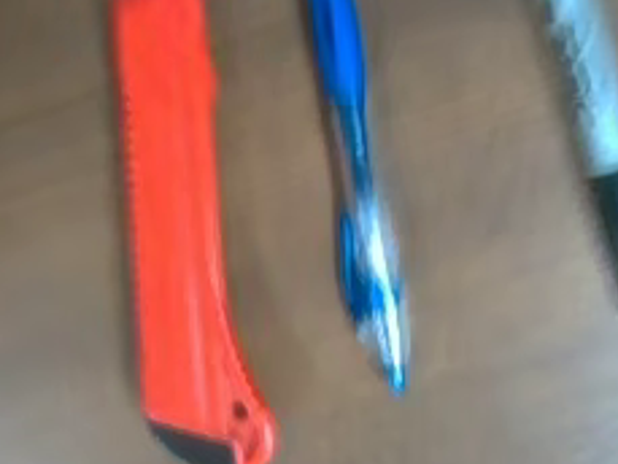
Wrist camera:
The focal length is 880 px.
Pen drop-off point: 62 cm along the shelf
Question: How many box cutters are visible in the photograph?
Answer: One

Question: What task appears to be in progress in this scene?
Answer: Possibly sorting or picking up stationery

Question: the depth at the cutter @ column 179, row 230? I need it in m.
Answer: roughly 0.253 m

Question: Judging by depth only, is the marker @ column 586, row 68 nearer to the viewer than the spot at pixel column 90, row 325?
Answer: yes

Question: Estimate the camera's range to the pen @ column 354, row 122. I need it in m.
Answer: roughly 0.245 m

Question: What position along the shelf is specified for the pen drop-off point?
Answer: 62 cm

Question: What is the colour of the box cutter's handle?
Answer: Red-orange

